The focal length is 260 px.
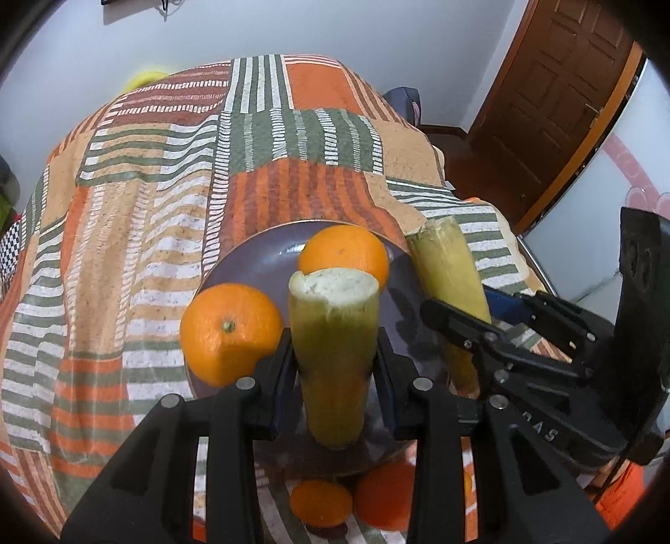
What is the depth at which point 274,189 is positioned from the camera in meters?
0.238

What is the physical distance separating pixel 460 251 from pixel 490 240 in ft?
0.596

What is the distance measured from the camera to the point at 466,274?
135 millimetres

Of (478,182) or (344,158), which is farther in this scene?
(478,182)

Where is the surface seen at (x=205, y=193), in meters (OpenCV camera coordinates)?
(-0.130, -0.077, 0.226)

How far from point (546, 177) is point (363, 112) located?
5.538ft

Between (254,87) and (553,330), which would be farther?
(254,87)

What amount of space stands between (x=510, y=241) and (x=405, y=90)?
114.3 centimetres

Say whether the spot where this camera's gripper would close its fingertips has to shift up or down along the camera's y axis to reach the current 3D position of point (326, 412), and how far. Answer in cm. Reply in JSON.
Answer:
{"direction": "down", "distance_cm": 3.1}

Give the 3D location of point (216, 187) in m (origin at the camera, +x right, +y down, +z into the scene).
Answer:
(-0.124, -0.086, 0.237)

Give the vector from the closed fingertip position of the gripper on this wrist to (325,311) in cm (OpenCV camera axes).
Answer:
(-0.3, -2.1, -4.7)

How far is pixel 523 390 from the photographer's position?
0.072 meters

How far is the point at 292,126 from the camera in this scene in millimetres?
290

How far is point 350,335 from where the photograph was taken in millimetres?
88

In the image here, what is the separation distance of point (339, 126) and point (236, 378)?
0.307 m

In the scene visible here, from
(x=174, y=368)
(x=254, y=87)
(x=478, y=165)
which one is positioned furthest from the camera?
(x=478, y=165)

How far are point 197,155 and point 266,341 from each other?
0.235m

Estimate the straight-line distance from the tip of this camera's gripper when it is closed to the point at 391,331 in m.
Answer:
0.071

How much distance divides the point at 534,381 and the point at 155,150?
398 mm

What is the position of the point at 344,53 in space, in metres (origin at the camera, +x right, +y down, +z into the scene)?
(0.039, -1.041, 0.911)

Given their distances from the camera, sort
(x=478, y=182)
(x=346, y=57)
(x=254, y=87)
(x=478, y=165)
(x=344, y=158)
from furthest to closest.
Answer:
1. (x=478, y=165)
2. (x=478, y=182)
3. (x=346, y=57)
4. (x=254, y=87)
5. (x=344, y=158)

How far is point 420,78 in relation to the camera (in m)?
1.183

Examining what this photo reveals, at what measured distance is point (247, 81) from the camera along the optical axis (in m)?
0.322

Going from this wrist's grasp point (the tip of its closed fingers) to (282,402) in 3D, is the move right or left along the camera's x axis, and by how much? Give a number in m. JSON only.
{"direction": "left", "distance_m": 0.018}

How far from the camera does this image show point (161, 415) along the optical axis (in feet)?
0.179

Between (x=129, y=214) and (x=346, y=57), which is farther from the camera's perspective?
(x=346, y=57)

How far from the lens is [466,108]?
154.1 cm
